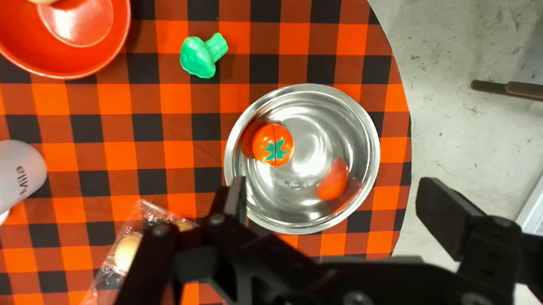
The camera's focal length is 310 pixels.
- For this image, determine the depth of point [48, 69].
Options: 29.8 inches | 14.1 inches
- 14.1 inches
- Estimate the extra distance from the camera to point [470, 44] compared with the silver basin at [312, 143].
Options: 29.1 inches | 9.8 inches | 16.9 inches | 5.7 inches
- 29.1 inches
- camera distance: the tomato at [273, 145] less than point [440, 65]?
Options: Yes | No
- Yes
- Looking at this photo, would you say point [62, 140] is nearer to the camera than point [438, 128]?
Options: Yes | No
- Yes
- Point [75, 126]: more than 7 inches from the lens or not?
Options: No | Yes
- Yes
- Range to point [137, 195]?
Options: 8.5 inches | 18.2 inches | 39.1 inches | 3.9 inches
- 18.2 inches
